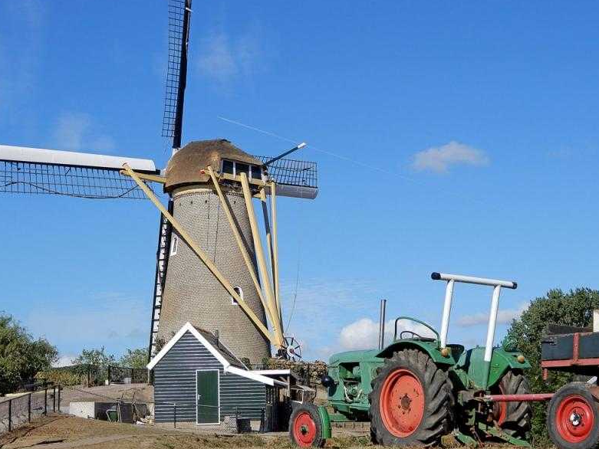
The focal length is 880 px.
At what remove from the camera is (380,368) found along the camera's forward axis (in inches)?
569

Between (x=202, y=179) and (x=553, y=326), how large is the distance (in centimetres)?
2612

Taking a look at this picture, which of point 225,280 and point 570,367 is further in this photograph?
point 225,280

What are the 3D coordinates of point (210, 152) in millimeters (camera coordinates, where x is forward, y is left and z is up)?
(38008, 3863, 3146)

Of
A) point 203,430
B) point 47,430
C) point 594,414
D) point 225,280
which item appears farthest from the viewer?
point 225,280

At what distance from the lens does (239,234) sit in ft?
124

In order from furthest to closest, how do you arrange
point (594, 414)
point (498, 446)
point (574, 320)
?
point (574, 320), point (498, 446), point (594, 414)

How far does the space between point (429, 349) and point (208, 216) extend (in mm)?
24614

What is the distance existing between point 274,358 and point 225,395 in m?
2.43

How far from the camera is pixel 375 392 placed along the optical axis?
1417 cm

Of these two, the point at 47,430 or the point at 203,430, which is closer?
the point at 47,430

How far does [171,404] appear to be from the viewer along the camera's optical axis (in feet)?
108

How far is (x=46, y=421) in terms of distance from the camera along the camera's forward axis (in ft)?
84.0

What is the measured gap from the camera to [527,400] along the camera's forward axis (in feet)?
41.7

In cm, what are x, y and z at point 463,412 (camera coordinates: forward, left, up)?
(1389, -260, -298)

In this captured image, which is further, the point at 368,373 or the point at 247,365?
the point at 247,365

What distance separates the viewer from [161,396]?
33.0m

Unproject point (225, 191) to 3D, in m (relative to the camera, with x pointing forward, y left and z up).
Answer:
(37.70, 3.17, 1.40)

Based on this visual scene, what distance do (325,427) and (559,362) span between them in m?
4.56

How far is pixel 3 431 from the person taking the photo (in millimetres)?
25886

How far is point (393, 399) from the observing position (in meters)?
14.1

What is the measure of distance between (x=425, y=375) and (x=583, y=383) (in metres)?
2.41

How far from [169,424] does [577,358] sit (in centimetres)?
2316
